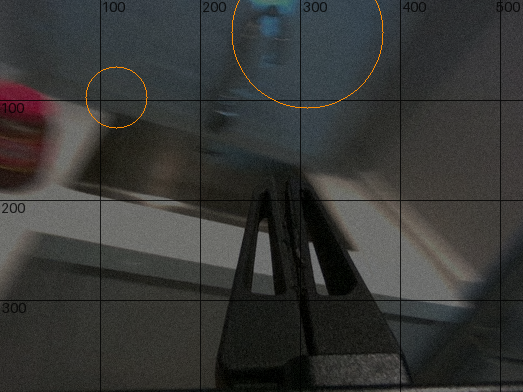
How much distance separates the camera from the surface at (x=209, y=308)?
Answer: It's roughly 49.9 cm from the lens.
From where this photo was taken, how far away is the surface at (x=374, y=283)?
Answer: About 52.8 cm from the camera.
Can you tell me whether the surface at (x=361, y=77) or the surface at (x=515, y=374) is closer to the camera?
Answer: The surface at (x=515, y=374) is closer.
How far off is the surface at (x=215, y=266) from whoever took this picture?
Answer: Around 44.7 cm.
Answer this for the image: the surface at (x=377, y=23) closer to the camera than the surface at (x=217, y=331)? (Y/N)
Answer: N.
